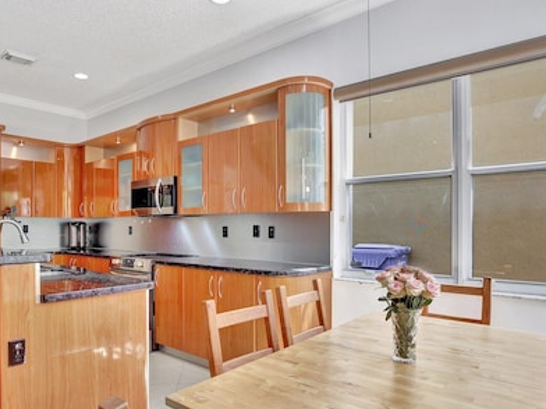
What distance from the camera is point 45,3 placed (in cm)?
298

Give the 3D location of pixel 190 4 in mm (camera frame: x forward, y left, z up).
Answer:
(3106, 655, 1543)

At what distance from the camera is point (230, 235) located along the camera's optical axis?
4045 millimetres

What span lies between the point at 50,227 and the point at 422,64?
5293 millimetres

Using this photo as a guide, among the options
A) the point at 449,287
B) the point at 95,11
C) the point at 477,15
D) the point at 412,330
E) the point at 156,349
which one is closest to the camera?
the point at 412,330

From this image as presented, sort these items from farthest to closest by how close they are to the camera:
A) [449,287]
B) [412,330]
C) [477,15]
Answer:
[477,15], [449,287], [412,330]

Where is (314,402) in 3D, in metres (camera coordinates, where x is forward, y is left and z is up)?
(1.08, -0.11, -0.55)

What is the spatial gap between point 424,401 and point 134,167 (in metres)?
4.16

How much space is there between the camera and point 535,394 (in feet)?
3.85

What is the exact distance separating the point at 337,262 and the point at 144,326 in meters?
1.60

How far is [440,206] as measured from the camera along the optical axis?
282 centimetres

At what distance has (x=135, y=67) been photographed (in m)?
4.28

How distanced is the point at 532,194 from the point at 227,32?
2679 millimetres

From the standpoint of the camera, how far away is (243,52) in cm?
386

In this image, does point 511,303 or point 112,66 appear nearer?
point 511,303

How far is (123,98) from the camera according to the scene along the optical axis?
5.20m

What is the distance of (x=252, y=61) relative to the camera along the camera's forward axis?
3.84 meters

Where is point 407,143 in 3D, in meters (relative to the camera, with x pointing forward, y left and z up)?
(3.00, -0.97, 0.44)

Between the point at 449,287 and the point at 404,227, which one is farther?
the point at 404,227

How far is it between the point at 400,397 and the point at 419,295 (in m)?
0.39

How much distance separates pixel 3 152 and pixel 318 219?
4422 millimetres

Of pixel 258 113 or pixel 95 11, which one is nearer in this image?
pixel 95 11

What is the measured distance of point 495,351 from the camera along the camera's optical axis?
1.56 metres
